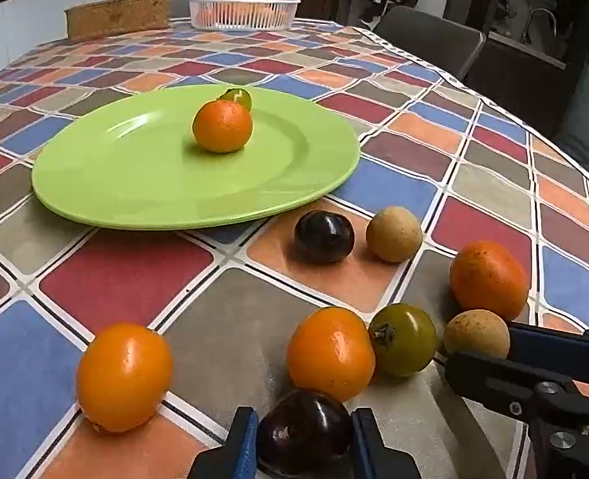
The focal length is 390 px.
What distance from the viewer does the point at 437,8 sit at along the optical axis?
1694mm

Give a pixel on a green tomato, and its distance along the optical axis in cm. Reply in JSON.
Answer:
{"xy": [403, 338], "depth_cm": 13.0}

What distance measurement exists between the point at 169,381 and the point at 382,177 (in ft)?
0.659

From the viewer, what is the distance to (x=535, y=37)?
7.320ft

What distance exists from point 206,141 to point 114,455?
0.194 meters

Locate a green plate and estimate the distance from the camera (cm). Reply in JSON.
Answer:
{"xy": [118, 187], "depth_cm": 21.8}

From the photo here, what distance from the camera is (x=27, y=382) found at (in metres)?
0.120

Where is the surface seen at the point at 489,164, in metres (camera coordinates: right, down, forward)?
(0.180, -0.078, 0.328)

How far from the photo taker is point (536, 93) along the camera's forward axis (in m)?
2.019

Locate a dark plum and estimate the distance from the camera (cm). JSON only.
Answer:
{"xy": [304, 432], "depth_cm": 10.0}

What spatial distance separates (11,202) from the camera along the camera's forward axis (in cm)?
21.4

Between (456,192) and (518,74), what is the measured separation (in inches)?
89.21

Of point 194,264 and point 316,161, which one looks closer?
point 194,264

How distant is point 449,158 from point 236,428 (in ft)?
0.966

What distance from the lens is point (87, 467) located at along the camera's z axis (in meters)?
0.099

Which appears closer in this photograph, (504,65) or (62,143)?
(62,143)

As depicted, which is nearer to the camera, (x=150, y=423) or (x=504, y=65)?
(x=150, y=423)

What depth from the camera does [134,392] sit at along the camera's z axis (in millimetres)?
105

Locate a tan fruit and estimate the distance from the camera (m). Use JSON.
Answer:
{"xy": [393, 234], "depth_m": 0.182}

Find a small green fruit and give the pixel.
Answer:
[238,97]

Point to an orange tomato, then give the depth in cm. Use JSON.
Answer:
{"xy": [123, 375], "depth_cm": 10.5}

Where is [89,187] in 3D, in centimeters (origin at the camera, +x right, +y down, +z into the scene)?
(-12.0, -3.6, 20.7)

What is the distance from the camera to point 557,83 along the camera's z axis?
2.008 metres
